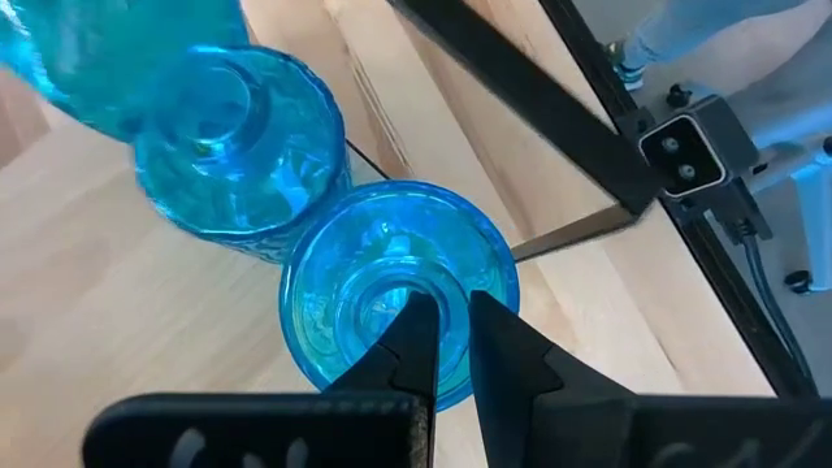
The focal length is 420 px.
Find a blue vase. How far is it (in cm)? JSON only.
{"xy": [243, 168], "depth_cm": 12.1}
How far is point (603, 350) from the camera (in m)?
0.257
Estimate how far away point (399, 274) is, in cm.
11.2
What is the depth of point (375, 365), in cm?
6.6
